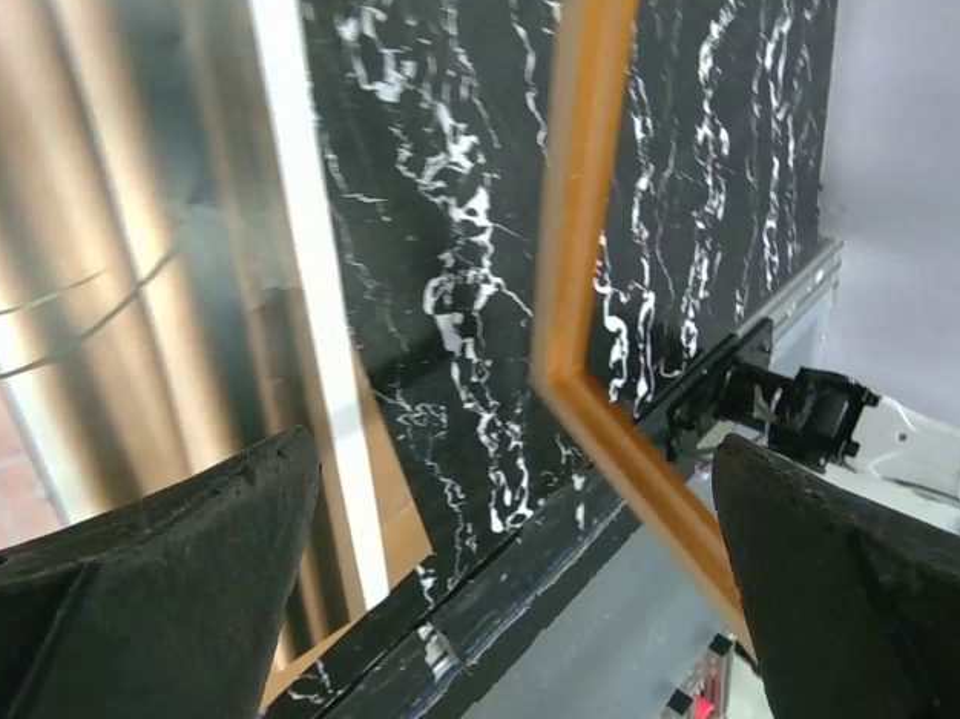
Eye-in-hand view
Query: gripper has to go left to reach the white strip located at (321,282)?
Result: yes
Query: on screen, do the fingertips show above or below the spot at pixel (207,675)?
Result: The fingertips appear above the spot at pixel (207,675) in the photo.
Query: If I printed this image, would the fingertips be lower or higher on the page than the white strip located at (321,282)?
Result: In the image, the fingertips appear lower than the white strip located at (321,282).
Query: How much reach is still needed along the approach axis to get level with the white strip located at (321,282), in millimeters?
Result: Roughly 135 millimeters ahead of the tips.
